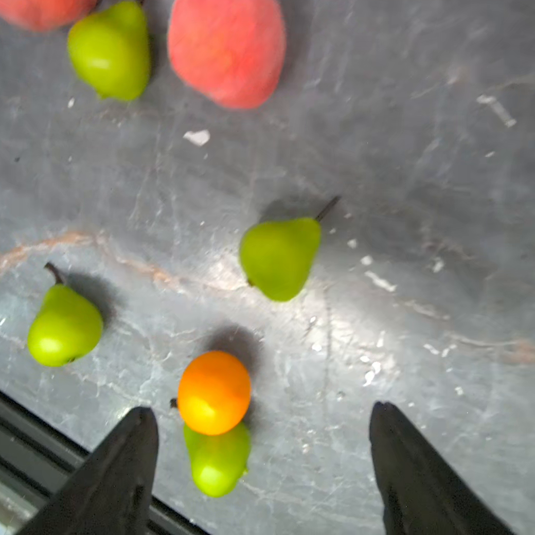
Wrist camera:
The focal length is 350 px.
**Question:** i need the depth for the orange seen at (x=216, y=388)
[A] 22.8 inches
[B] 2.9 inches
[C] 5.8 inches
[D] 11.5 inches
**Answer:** [C] 5.8 inches

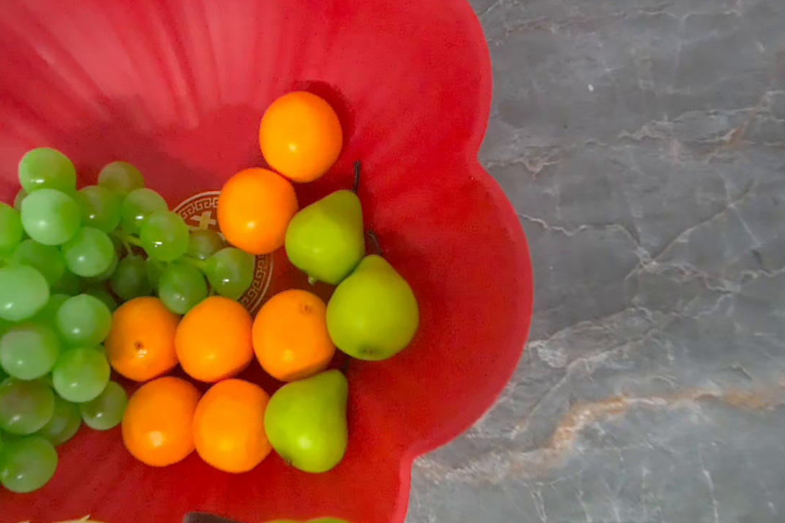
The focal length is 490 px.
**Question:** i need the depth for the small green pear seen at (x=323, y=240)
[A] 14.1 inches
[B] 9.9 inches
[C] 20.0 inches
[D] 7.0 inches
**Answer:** [D] 7.0 inches

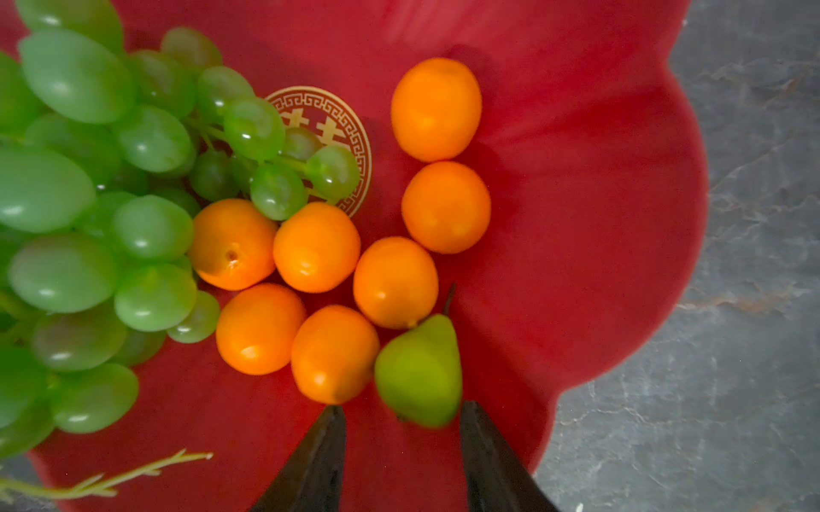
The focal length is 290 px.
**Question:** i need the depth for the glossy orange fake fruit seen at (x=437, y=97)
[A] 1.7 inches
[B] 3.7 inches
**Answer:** [B] 3.7 inches

